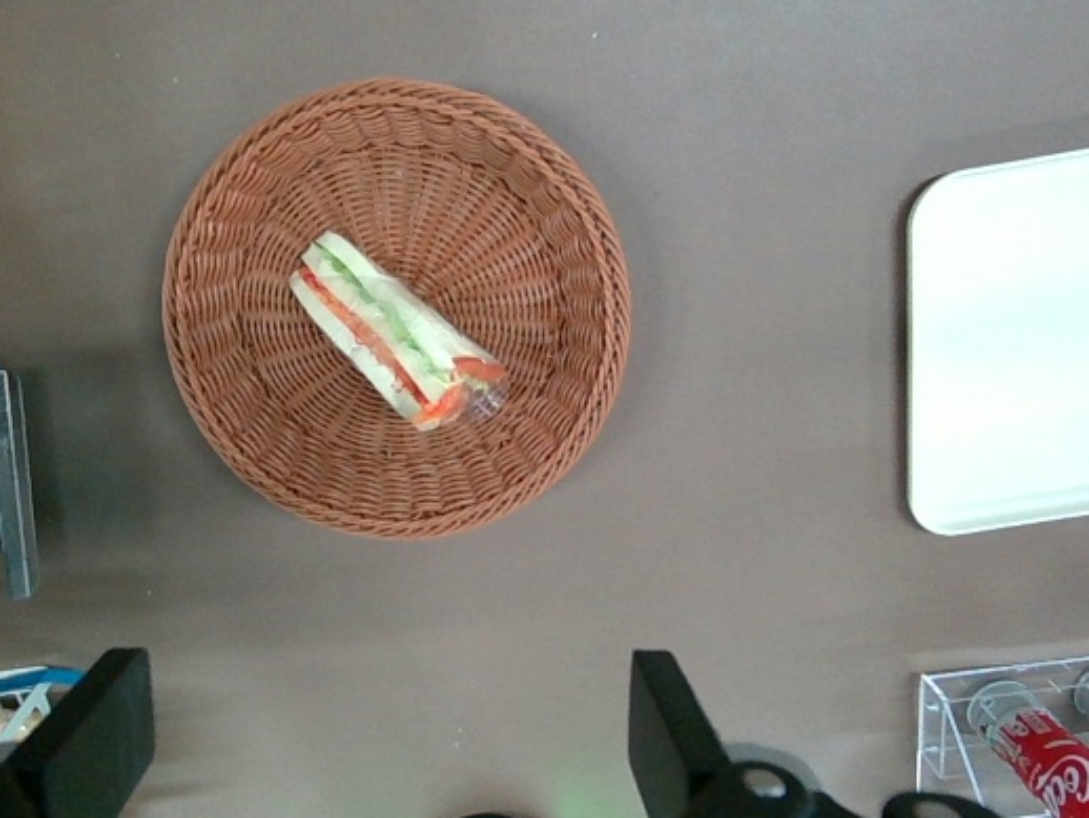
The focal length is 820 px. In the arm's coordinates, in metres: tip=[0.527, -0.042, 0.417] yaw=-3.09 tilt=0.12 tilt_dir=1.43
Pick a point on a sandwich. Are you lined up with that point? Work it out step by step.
Sandwich: at (394, 333)
Where the gripper would land: (445, 337)
Error right in the picture ≈ -0.029 m
Error up in the picture ≈ 0.001 m
Picture right, in the arm's axes = (cos(yaw), sin(yaw)) = (cos(-3.09), sin(-3.09)) = (-0.999, -0.052)
Picture up, in the arm's axes = (-sin(yaw), cos(yaw)) = (0.052, -0.999)
Move = error right * picture right + error up * picture up = -0.029 * (-0.999, -0.052) + 0.001 * (0.052, -0.999) = (0.029, 0.001) m
New position = tip + move = (0.527, -0.042) + (0.029, 0.001) = (0.556, -0.041) m
Length of the move = sqrt(0.029^2 + 0.001^2) = 0.029 m
Lined up (within 0.02 m)? 0.029 >= 0.02, so no
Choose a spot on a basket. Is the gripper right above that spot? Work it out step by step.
Basket: at (232, 421)
Where the gripper would land: (445, 337)
Error right in the picture ≈ -0.145 m
Error up in the picture ≈ -0.069 m
Picture right, in the arm's axes = (cos(yaw), sin(yaw)) = (cos(-3.09), sin(-3.09)) = (-0.999, -0.052)
Picture up, in the arm's axes = (-sin(yaw), cos(yaw)) = (0.052, -0.999)
Move = error right * picture right + error up * picture up = -0.145 * (-0.999, -0.052) + (-0.069) * (0.052, -0.999) = (0.141, 0.076) m
New position = tip + move = (0.527, -0.042) + (0.141, 0.076) = (0.668, 0.034) m
Length of the move = sqrt(0.141^2 + 0.076^2) = 0.160 m
Lined up (within 0.02 m)? 0.160 >= 0.02, so no
